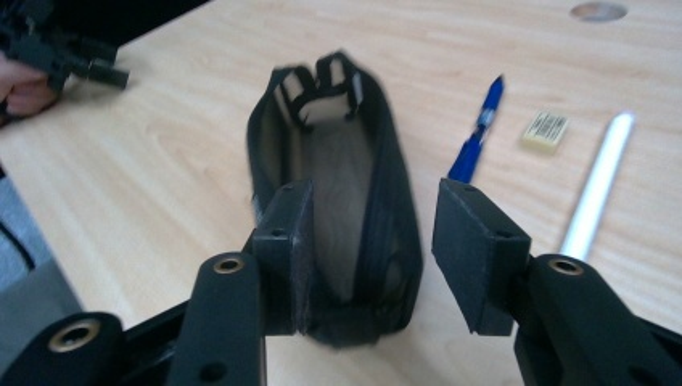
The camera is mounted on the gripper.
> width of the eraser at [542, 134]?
0.8 in.
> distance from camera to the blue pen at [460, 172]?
9.5 in.
